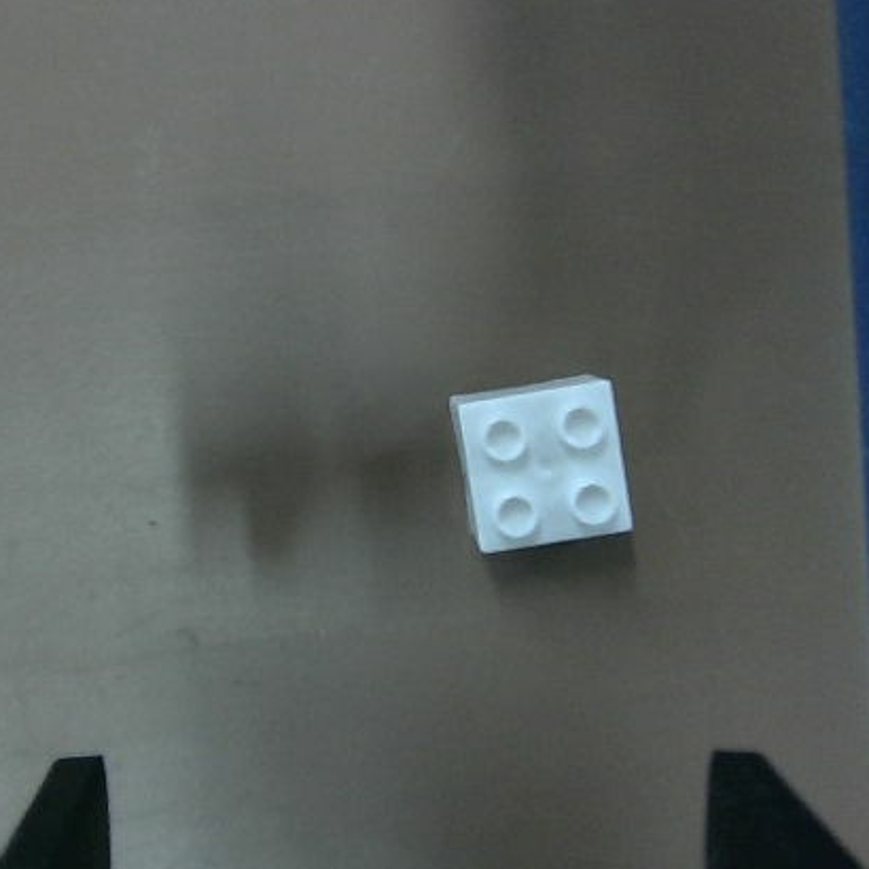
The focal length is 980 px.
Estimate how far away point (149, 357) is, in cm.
21.7
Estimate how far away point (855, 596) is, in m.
0.22
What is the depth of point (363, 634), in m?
0.22
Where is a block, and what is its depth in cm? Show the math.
Position in the image: (539, 446)
Opposite edges: (529, 386), (555, 541)
Apparent size = sqrt((555 - 529)^2 + (541 - 386)^2) = 157 px
Actual size: about 3.2 cm
Distance from the camera = focal length * actual size / apparent size = 980 * 3.2 / 157 = 20.0 cm
